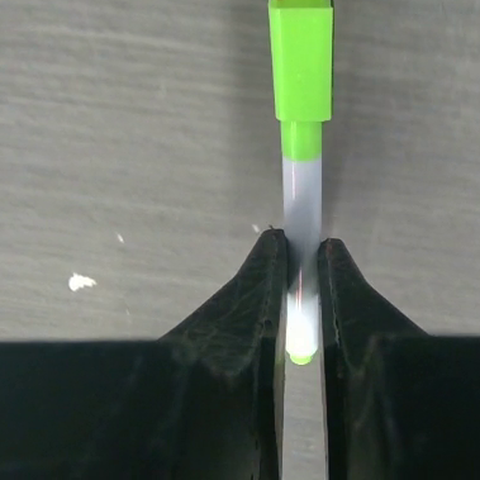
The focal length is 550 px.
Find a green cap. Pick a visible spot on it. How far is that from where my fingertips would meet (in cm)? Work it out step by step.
Where the fingertips would meet: pixel (303, 249), depth: about 14.9 cm
Green cap: pixel (300, 5), depth: about 10.0 cm
Forward = object depth - fingertip depth = 10.0 - 14.9 = -4.9 cm
Right of the fingertips: about 0.0 cm
Down from the fingertips: about -5.1 cm
Total distance = sqrt(forward^2 + right^2 + down^2) = sqrt((-4.9)^2 + 0.0^2 + (-5.1)^2) = 7.1 cm
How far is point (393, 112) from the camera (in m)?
0.15
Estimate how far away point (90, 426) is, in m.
0.03
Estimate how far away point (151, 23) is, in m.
0.14
